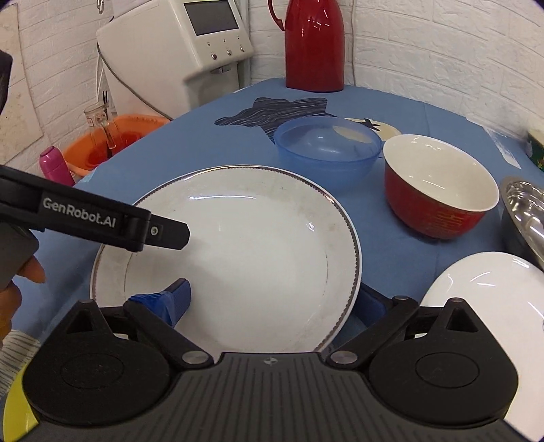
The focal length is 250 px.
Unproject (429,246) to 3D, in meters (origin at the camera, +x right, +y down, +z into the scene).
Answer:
(0.130, 0.020, 0.180)

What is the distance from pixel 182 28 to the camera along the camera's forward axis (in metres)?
0.408

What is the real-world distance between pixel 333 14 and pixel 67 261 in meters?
0.617

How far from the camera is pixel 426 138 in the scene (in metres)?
0.201

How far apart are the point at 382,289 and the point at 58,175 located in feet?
2.106

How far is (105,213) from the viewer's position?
0.325 ft

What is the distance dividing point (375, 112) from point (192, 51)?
402mm

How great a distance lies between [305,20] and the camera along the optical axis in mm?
407

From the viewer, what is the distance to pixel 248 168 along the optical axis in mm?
188

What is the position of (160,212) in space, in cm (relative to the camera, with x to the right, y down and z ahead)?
(-8.3, -0.7, 17.6)

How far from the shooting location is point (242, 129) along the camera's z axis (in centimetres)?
35.1

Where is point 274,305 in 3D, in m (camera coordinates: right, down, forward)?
(0.001, 0.047, 0.139)

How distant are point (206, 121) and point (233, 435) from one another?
420 mm

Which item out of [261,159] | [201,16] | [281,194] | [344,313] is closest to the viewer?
[344,313]

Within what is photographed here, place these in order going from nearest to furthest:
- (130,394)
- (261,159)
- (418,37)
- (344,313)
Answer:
(130,394) < (344,313) < (261,159) < (418,37)

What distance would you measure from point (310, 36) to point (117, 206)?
0.525 m

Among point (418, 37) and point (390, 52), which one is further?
point (390, 52)

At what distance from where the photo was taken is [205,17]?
1.452ft

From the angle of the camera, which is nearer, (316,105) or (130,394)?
(130,394)

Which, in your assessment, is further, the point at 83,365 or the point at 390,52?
the point at 390,52

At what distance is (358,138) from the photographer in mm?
253

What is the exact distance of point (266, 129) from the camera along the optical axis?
34.4cm

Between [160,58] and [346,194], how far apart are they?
0.566 m
